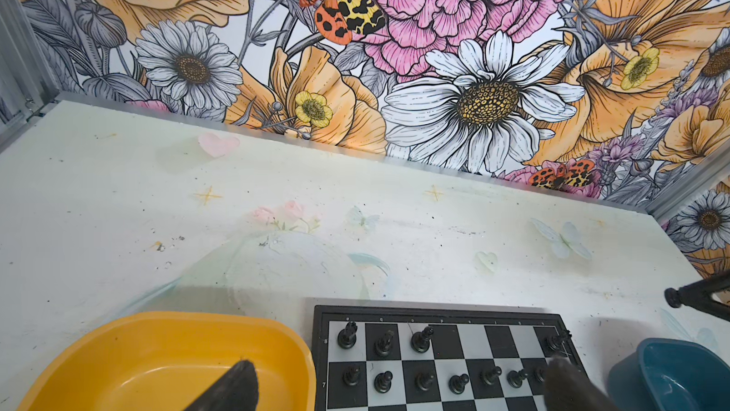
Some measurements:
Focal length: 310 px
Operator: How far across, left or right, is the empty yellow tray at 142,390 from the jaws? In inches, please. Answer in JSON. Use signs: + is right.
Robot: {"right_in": -7.9}
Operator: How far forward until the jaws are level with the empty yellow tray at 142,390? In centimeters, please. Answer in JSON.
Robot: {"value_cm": 9.3}
